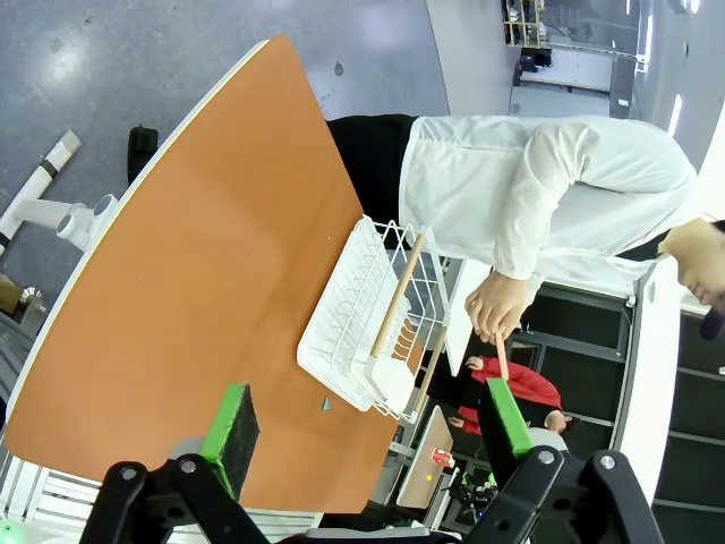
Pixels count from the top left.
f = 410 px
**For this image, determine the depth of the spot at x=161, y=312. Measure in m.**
0.404 m

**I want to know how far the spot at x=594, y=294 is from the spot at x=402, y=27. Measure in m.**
3.025 m

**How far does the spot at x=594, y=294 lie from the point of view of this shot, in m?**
3.630 m

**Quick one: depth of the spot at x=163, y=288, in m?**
0.402 m

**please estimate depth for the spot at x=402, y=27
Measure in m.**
2.183 m

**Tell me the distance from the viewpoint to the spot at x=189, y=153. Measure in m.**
0.399 m

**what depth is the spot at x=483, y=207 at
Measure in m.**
0.766 m

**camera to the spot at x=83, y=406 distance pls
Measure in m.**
0.323 m

